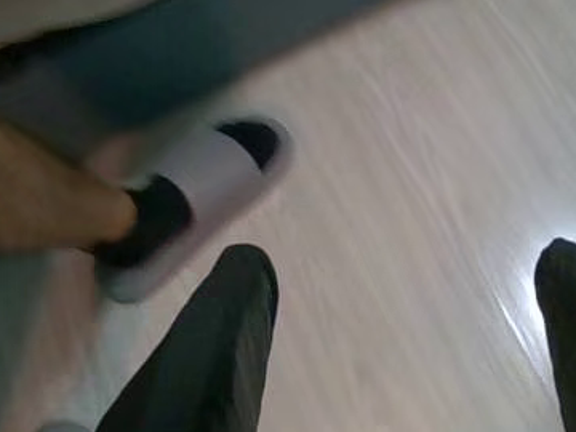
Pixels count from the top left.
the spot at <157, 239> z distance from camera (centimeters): 67.1
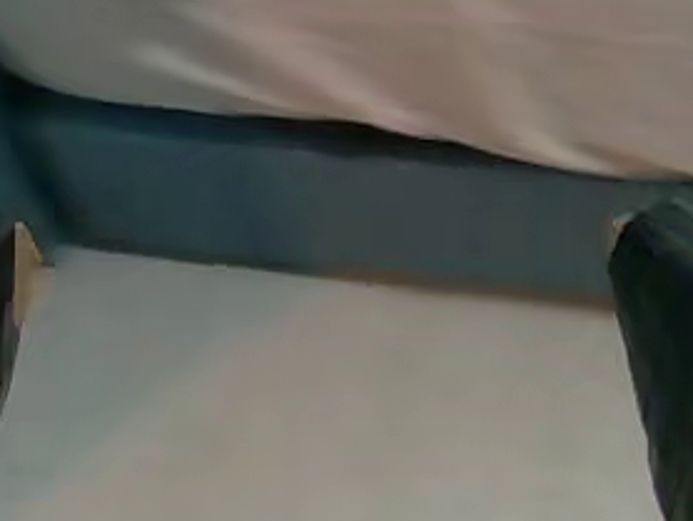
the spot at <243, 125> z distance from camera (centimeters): 81.1
